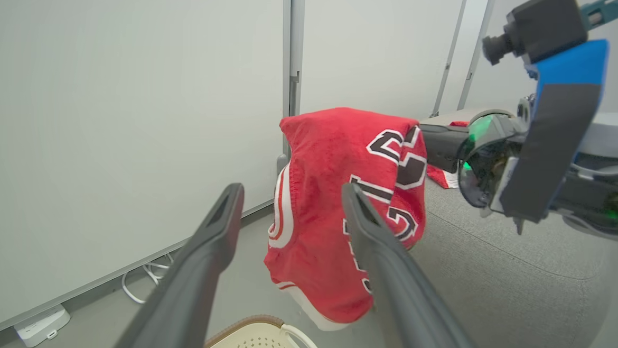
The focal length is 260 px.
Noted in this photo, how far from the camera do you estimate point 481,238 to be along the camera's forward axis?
39.9cm

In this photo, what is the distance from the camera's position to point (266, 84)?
2.353 ft

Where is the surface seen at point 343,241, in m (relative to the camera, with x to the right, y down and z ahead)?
(0.025, 0.049, 0.192)

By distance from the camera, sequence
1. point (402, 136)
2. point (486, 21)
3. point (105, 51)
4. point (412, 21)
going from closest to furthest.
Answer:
point (402, 136) → point (105, 51) → point (412, 21) → point (486, 21)

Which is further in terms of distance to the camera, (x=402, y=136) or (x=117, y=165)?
(x=117, y=165)

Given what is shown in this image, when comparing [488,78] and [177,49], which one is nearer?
[177,49]

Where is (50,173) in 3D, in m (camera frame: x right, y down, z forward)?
(-0.487, 0.000, 0.453)

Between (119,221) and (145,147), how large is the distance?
0.185m

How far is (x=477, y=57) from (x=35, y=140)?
1.735m

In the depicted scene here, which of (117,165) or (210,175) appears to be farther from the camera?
(210,175)

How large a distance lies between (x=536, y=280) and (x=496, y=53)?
1.171 feet

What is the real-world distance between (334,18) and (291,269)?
0.791 m

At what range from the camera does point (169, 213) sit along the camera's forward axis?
657 mm

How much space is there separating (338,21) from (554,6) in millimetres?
795

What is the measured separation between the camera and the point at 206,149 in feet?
2.172

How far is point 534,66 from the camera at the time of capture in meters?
0.129

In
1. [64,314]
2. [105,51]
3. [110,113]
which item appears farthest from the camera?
[64,314]

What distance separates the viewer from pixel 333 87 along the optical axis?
0.906 m

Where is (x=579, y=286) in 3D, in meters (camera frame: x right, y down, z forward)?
(0.358, 0.149, 0.333)

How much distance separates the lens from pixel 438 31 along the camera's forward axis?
1.243 m

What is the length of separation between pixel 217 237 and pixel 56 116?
567mm

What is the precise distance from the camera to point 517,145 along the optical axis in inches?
5.43

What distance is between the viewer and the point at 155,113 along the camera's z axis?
0.546m
